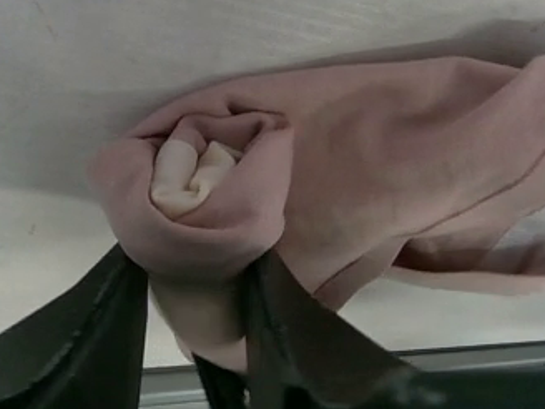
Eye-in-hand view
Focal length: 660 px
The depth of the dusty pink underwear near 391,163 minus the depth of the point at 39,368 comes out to 0.070 m.
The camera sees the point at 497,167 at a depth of 0.143 m.
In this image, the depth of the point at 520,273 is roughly 0.191 m.
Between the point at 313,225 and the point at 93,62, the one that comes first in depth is the point at 93,62.
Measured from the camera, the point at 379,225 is 0.155 m away.
